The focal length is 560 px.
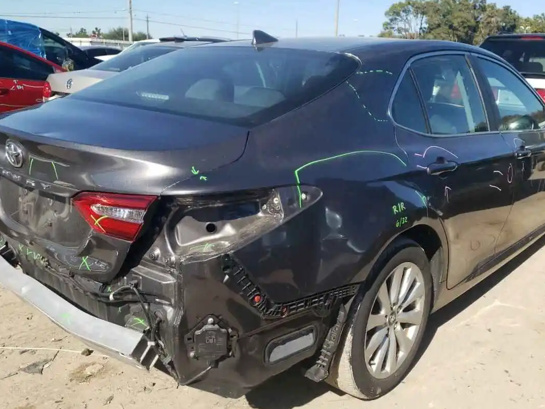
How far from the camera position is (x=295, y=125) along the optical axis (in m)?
2.26

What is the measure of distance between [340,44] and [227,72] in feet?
2.07

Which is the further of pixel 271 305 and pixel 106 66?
pixel 106 66

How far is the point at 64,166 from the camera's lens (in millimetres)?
2112

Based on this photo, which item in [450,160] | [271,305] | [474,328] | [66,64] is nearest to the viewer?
[271,305]

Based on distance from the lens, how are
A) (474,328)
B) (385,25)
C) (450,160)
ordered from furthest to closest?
(385,25), (474,328), (450,160)

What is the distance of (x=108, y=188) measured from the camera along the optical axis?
1.97 meters

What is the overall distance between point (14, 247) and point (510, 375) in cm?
265

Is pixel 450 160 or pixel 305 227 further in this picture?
pixel 450 160

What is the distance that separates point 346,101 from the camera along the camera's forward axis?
2.49 meters

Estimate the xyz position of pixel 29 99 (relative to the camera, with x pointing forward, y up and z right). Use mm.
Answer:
(7555, 1393, -3235)

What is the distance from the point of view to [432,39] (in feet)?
11.0

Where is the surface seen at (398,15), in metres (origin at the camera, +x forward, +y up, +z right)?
(73.60, 25.00, 16.67)

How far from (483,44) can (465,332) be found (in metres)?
6.32

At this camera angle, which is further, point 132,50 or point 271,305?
point 132,50

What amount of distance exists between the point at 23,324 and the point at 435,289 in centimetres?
242

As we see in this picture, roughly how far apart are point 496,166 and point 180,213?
211 cm

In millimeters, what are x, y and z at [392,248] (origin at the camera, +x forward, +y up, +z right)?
(2536, -200, 546)

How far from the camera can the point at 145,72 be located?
3.20 metres

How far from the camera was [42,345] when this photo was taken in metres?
3.19

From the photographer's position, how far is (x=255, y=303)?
200 centimetres

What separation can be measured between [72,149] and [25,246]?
683 mm

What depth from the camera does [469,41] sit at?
6403 cm
